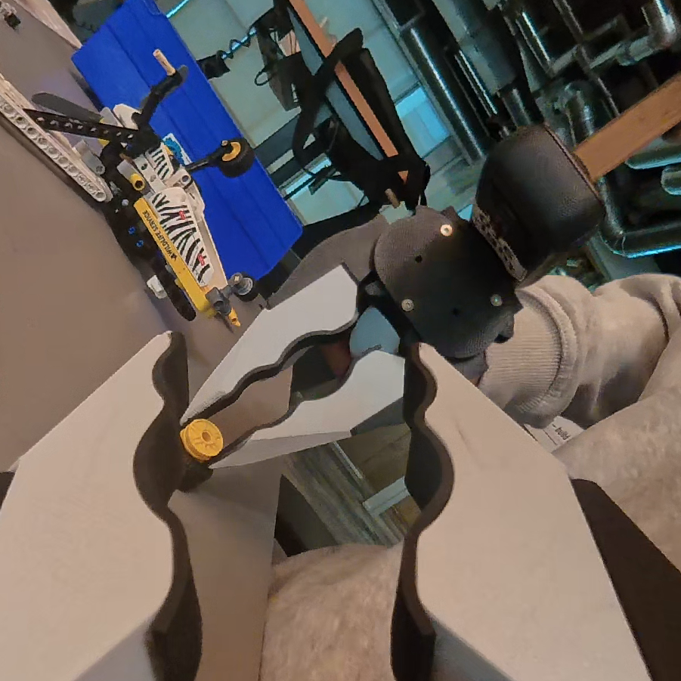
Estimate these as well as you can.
**what depth is the spot at (x=296, y=122) at**
Seen from the camera, the spot at (x=296, y=122) lies at a depth of 75.8 in.

**What's the 3D distance the spot at (x=671, y=157) to the blue bin at (x=202, y=125)?**
The spot at (x=671, y=157) and the blue bin at (x=202, y=125) are 124.2 in apart.

**am i right that the spot at (x=671, y=157) is further from camera than the blue bin at (x=202, y=125)**
Yes

**Identify whichever of the spot at (x=663, y=394) and the spot at (x=290, y=135) lies farther from the camera.**
Depth comparison of the spot at (x=663, y=394) and the spot at (x=290, y=135): the farther is the spot at (x=290, y=135).

**From where the camera sits, does the spot at (x=69, y=496) lie nearer than the spot at (x=119, y=662)?**
No

**From where this photo was taken, how far away is the spot at (x=347, y=625)?**
The distance between the lens and the spot at (x=347, y=625) is 9.6 in.

